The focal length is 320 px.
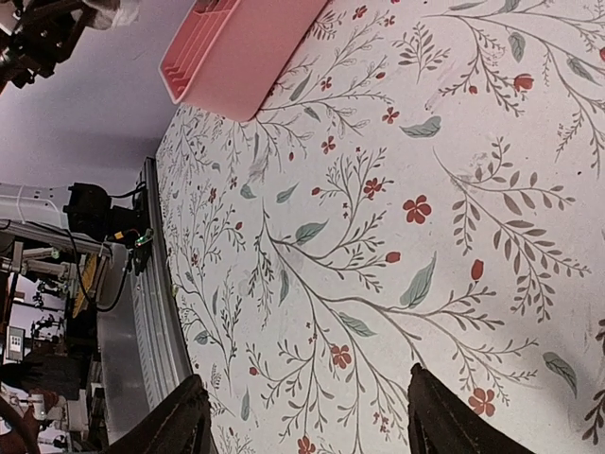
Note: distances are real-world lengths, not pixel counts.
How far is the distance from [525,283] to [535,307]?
1.2cm

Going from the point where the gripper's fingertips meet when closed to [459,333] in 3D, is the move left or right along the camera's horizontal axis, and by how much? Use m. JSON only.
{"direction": "right", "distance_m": 0.072}

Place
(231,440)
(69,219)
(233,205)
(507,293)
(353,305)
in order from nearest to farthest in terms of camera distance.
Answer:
(507,293)
(353,305)
(231,440)
(233,205)
(69,219)

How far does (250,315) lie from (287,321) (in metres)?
0.047

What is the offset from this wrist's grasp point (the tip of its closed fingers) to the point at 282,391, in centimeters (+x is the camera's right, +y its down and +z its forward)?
(-1.7, 6.6, 11.6)

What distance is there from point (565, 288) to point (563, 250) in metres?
0.016

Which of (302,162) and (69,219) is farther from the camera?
(69,219)

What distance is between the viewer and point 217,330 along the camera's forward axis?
0.288 m

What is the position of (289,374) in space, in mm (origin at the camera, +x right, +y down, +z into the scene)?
(-10, 104, 208)

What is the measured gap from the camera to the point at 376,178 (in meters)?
0.194

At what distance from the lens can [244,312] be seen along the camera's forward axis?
0.864 ft

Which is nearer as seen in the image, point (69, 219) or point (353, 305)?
point (353, 305)

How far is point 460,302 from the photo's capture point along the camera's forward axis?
0.138 metres

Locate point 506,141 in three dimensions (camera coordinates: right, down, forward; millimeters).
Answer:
(101, -42, 136)

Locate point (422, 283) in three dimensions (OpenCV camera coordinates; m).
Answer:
(0.060, 0.030, 0.156)

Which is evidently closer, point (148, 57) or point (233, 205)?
point (233, 205)

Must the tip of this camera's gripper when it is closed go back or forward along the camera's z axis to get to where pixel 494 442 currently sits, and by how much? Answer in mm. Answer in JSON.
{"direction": "back", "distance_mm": 43}

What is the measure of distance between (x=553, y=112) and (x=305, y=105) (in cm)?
19.8

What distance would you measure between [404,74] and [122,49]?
612 millimetres

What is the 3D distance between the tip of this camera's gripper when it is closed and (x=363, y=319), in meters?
0.090

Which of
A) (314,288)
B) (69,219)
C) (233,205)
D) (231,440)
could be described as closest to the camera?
(314,288)

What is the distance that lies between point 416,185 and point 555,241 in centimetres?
8.2

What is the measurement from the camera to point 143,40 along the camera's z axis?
21.00 inches

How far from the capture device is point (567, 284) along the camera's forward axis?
103 mm

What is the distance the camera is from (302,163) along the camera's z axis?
0.828 feet

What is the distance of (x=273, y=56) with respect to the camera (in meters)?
0.295

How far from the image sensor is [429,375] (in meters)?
0.083
